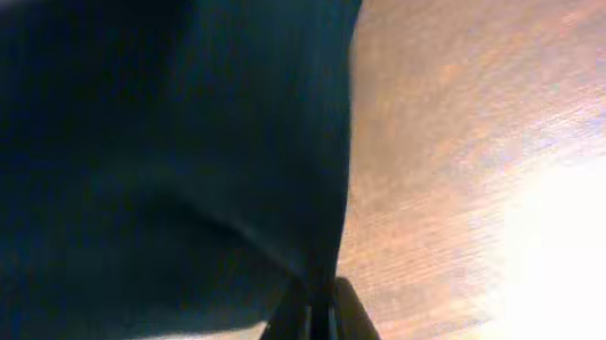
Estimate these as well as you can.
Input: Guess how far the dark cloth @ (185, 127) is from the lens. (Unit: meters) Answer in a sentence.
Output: The camera is 0.21 meters from the dark cloth @ (185, 127).
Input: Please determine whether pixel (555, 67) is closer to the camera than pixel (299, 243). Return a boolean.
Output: True
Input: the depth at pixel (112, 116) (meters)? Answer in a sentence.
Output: I'd estimate 0.22 meters.
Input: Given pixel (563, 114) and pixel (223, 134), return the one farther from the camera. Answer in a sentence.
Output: Pixel (223, 134) is farther.
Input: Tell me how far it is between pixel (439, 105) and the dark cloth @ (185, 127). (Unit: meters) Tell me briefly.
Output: Estimated: 0.14 meters.
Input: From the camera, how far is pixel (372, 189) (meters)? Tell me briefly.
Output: Around 0.19 meters.
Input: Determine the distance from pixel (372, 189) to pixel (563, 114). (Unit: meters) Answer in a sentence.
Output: It's about 0.09 meters.
